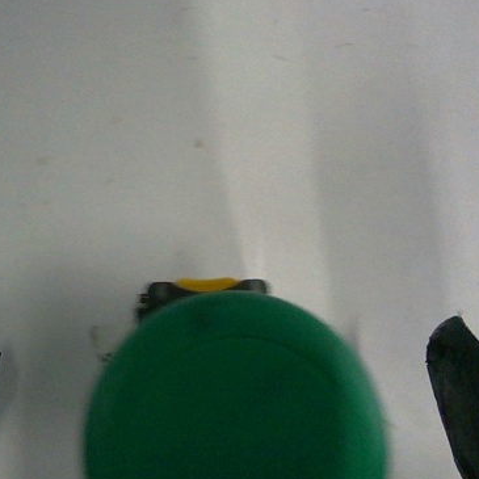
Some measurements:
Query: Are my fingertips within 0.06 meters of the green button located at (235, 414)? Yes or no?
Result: Yes.
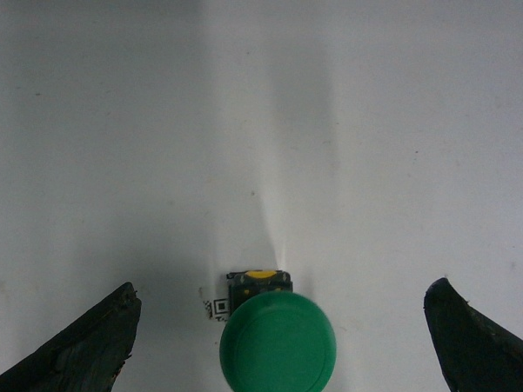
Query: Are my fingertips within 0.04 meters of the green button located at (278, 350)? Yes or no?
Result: Yes.
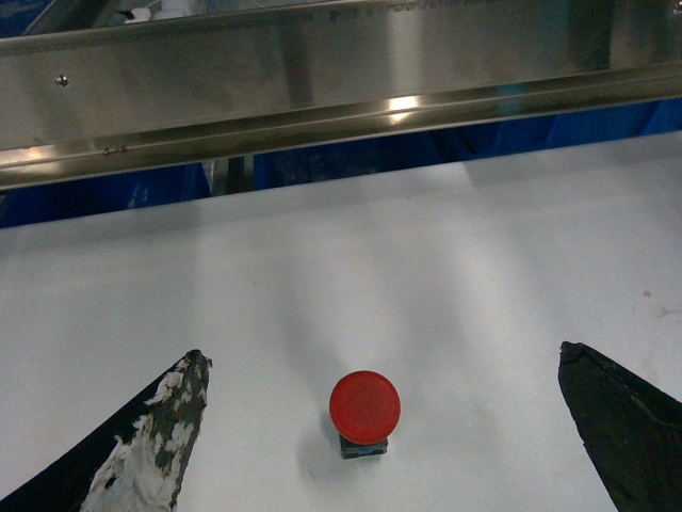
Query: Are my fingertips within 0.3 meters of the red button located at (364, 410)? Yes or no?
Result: Yes.
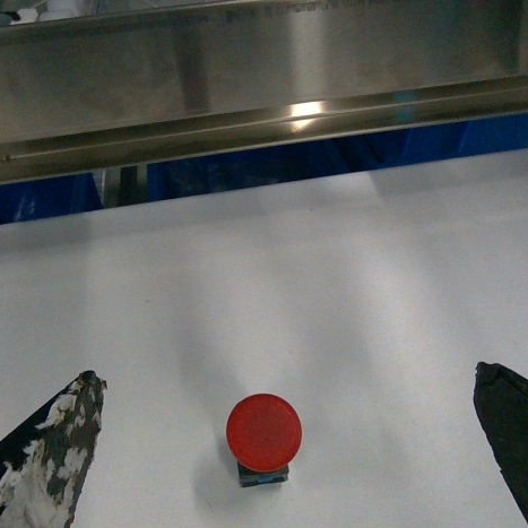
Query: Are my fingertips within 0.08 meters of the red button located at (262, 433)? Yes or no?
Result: No.
